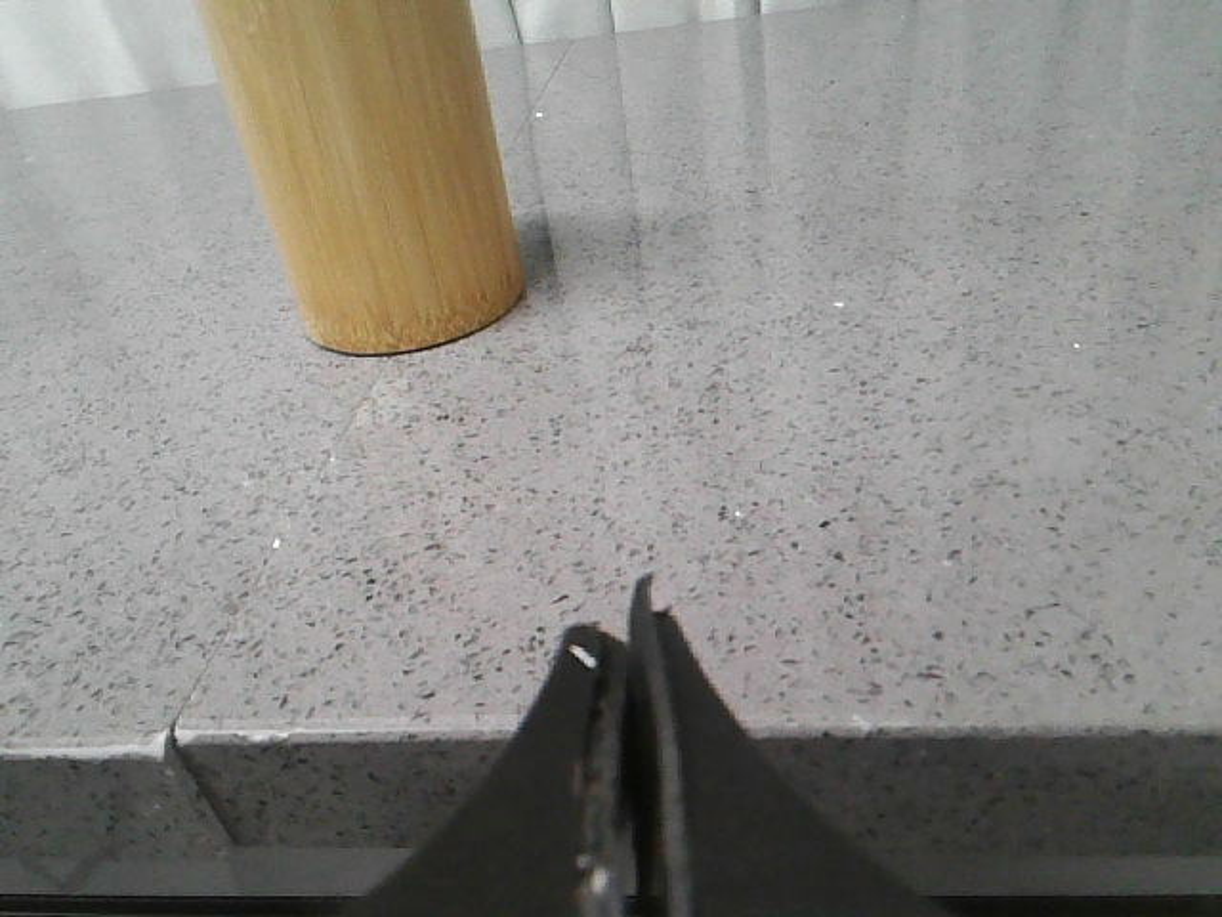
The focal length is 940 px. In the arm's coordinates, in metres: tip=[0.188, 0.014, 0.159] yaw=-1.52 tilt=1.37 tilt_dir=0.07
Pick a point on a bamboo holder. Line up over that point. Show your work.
Bamboo holder: at (365, 163)
Going straight down, the gripper lands: below the image
Offset right in the image ≈ -0.071 m
Offset up in the image ≈ 0.199 m
Image right, in the arm's axes = (cos(yaw), sin(yaw)) = (cos(-1.52), sin(-1.52)) = (0.051, -0.999)
Image up, in the arm's axes = (-sin(yaw), cos(yaw)) = (0.999, 0.051)
Move = offset right × image right + offset up × image up = -0.071 × (0.051, -0.999) + 0.199 × (0.999, 0.051) = (0.195, 0.081) m
Target = tip + move = (0.188, 0.014) + (0.195, 0.081) = (0.383, 0.095) m
Length of the move = √(0.195² + 0.081²) = 0.211 m
Lined up already (within 0.02 m)? 0.211 ≥ 0.02, so no
